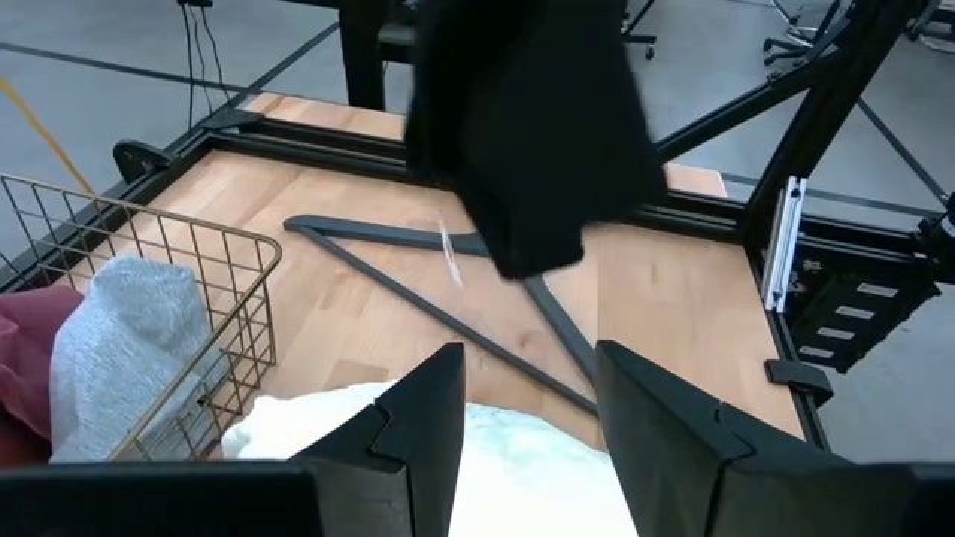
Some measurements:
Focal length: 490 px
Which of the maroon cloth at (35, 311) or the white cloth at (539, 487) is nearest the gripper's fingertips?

white cloth

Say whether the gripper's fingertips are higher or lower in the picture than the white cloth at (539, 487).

higher

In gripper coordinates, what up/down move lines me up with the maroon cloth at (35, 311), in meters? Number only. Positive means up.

-0.100

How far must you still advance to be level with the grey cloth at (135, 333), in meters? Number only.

0.230

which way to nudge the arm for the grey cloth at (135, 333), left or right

left

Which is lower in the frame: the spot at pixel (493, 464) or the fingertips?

the spot at pixel (493, 464)

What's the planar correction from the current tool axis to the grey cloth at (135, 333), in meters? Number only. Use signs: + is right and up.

[-0.275, -0.112]

